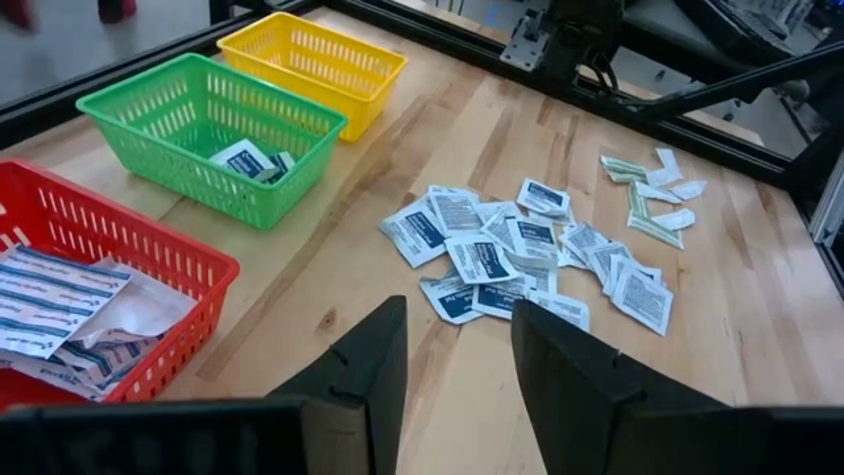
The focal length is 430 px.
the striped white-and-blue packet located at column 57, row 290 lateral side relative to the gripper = left
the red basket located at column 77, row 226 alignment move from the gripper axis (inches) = 8.5 left, 0.8 down
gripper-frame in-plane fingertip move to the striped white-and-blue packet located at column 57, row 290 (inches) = 8.0 left, 1.7 down
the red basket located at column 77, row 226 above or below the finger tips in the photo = above
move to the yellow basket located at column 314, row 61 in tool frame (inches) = 5.3 left, 3.2 up, 16.4 forward
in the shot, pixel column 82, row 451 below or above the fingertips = below
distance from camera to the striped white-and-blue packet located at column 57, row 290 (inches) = 8.7
